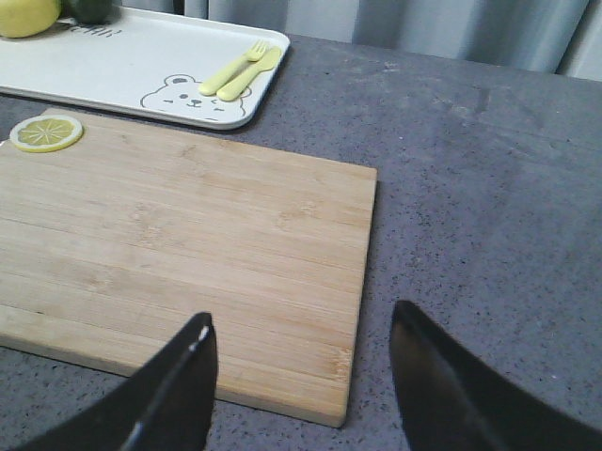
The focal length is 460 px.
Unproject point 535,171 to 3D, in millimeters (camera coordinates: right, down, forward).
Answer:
(243, -44, 478)

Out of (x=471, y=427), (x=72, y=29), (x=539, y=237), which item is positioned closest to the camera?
(x=471, y=427)

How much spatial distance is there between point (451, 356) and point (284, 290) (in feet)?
0.763

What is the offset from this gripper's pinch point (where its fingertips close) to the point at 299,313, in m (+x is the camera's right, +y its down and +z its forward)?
(-0.002, 0.033, 0.185)

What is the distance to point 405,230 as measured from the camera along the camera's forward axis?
1.290 ft

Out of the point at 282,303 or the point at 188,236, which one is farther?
the point at 188,236

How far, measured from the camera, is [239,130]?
1.603ft

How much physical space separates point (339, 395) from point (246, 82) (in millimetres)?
402

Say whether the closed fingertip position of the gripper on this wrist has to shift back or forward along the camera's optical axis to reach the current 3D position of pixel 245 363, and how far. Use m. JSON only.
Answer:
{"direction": "forward", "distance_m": 0.157}

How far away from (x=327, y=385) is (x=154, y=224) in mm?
177

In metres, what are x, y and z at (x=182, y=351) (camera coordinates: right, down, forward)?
(-0.023, 0.027, 0.091)

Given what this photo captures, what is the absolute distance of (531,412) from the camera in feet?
0.222

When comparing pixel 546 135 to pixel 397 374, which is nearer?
pixel 397 374

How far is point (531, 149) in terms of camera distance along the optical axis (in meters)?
0.509

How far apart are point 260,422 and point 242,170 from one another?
0.710 ft

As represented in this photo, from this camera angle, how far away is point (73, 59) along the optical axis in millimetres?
567

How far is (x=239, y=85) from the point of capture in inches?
21.57

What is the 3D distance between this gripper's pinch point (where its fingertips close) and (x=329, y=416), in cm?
16.4

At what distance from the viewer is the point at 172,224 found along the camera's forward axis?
0.353 meters

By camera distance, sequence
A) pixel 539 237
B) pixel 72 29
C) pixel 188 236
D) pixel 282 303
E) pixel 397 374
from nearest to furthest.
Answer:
pixel 397 374, pixel 282 303, pixel 188 236, pixel 539 237, pixel 72 29

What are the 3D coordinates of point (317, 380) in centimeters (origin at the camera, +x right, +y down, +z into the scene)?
(1.1, 9.6, 26.9)

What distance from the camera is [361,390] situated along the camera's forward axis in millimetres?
282

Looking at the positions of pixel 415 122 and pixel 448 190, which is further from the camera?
pixel 415 122

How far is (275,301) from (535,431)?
0.824ft

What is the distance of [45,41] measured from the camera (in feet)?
1.951

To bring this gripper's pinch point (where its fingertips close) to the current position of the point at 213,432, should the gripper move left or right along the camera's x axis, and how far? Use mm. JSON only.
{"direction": "left", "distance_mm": 49}

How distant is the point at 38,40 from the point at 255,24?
30.8cm
